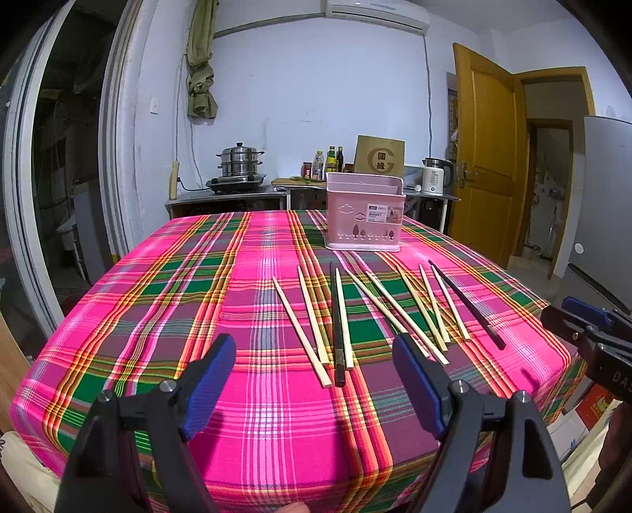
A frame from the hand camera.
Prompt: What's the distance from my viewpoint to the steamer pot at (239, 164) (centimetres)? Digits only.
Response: 133.2

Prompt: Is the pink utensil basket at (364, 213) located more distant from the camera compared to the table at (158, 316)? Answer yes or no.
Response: yes

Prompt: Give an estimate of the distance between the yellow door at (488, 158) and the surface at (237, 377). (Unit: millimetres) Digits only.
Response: 1978

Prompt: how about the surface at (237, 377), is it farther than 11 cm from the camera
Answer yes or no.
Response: yes

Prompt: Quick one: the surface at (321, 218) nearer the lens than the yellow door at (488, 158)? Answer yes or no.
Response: yes

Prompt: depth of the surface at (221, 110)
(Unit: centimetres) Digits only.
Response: 142.0

